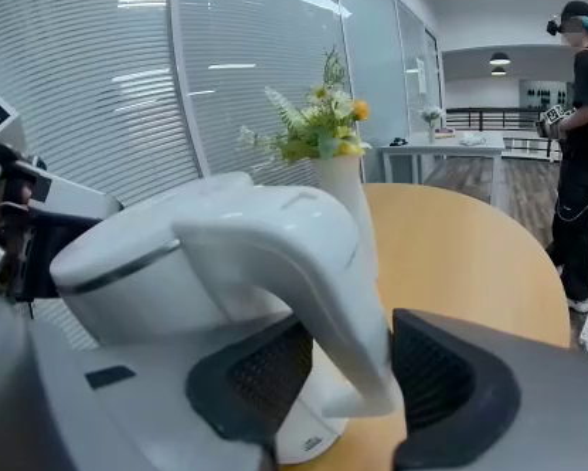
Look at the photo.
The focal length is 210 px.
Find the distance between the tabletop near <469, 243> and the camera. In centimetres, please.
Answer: 36.3
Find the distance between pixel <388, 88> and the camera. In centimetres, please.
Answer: 146.1
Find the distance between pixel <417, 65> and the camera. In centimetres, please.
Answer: 172.8
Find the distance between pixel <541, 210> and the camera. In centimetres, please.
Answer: 114.8
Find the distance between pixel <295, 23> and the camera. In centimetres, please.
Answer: 82.1
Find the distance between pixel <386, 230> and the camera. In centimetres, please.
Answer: 50.4
